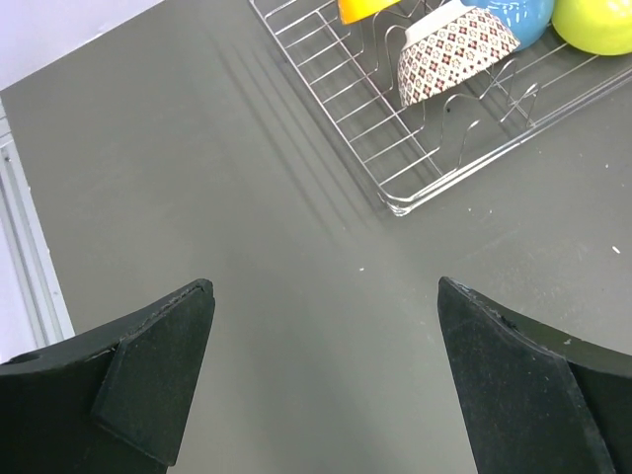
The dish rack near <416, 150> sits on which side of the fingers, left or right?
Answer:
Right.
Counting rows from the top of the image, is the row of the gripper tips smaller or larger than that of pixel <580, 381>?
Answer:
Smaller.
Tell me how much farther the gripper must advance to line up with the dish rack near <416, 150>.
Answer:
10.7 inches.
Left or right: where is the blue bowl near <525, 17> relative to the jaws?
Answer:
Right.
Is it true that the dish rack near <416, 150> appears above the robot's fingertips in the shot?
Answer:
Yes.
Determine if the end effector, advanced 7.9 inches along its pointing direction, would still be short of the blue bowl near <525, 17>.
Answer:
Yes.
